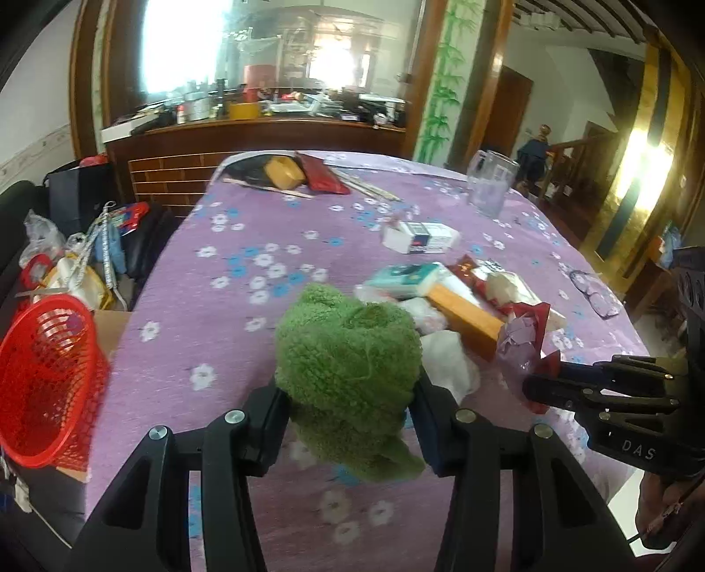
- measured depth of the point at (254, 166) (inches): 18
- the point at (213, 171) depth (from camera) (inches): 31
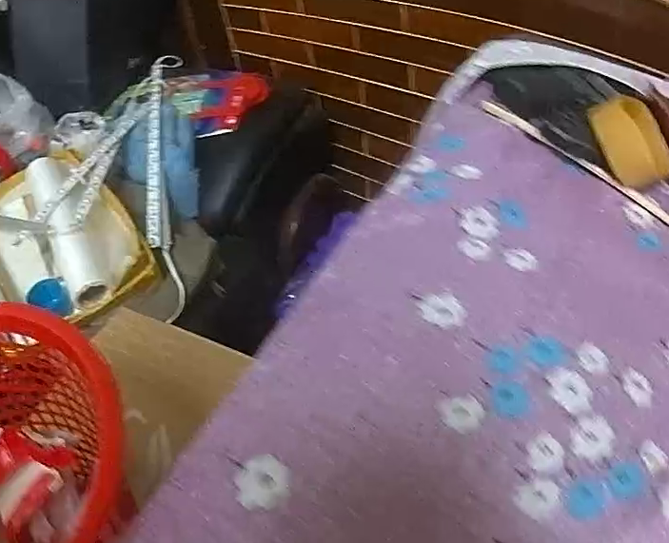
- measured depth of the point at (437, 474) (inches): 10
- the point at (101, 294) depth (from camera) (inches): 27
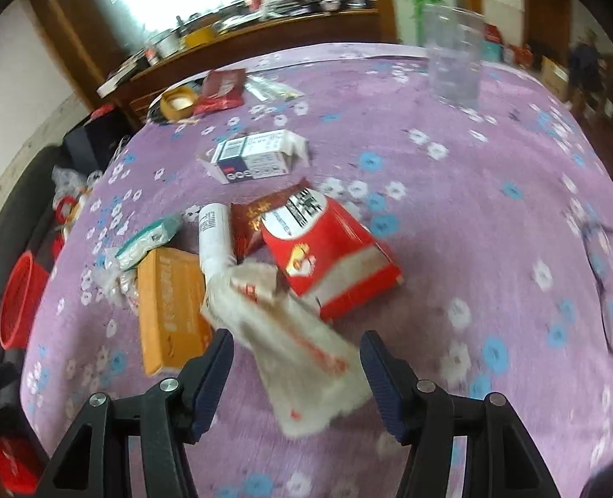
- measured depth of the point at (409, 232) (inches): 8
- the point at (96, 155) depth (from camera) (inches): 34
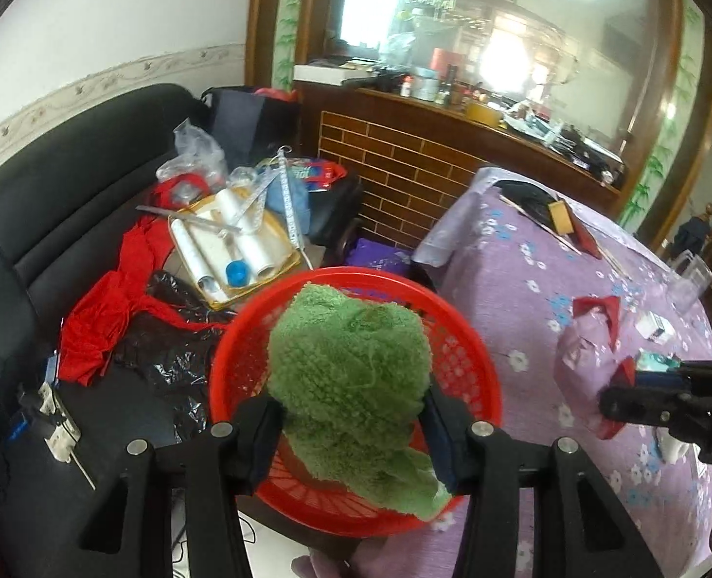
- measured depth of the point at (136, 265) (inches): 25
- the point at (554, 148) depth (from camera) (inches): 28
